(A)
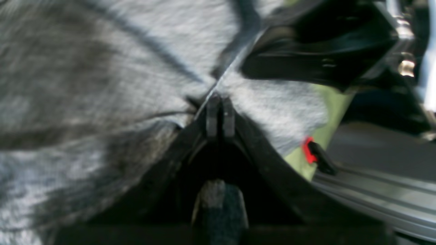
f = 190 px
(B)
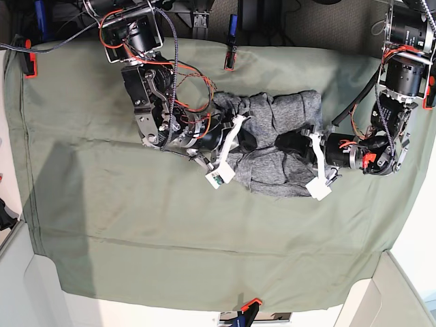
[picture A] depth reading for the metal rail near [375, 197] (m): 0.298
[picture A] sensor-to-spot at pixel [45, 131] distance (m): 0.090
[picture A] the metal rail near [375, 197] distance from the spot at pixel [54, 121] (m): 0.410
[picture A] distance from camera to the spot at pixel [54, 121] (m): 0.092
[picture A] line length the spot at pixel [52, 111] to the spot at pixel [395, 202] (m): 0.420
